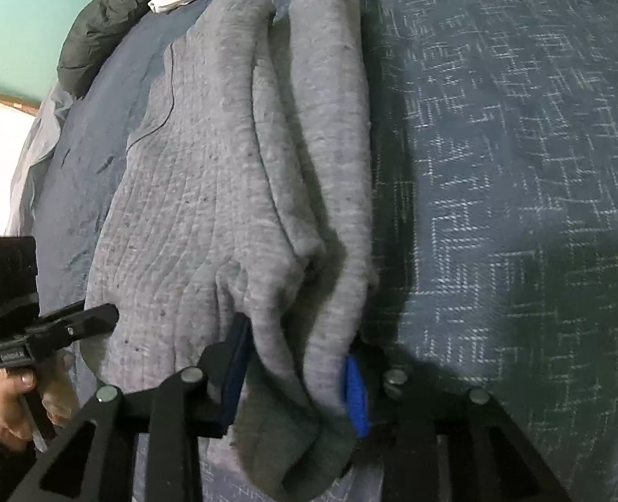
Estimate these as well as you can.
(1) At what distance from the camera does pixel 517,110 appear (cm)?
Solution: 10.5 cm
(2) Distance of pixel 411,74 from the lens (cm)?
Solution: 14.1 cm
(3) What's the distance from my viewpoint to pixel 269,350 (cm)?
Solution: 10.2 cm
(4) Quick one: depth of pixel 341,390 (cm)?
Solution: 9.7 cm
(5) Would pixel 314,380 be more than 4.8 cm from the camera in this shot?
Solution: Yep
